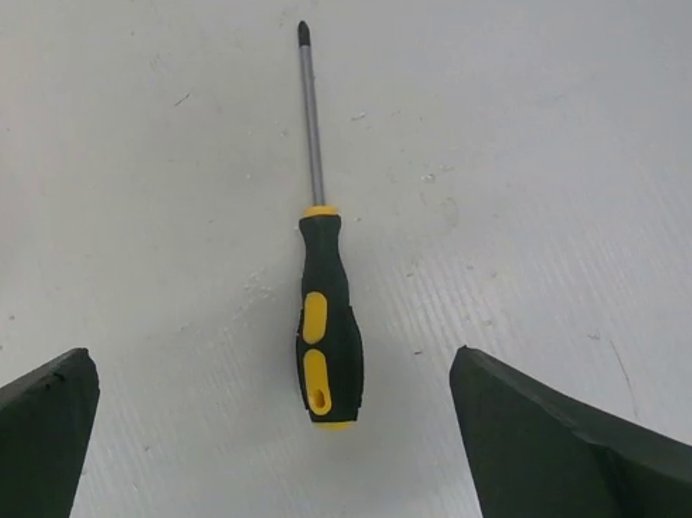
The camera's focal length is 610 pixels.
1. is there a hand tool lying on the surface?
yes, there is
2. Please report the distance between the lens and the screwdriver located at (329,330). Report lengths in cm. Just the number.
27.2
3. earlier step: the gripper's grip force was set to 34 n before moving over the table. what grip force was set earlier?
the grip force was set to 34 n.
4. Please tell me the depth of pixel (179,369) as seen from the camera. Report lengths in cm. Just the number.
29.5
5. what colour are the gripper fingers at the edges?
they're a very dark colour, close to black.
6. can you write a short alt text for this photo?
a screwdriver with a dark and yellow handle lies on a scuffed pale surface, with dark gripper fingers at the bottom corners.
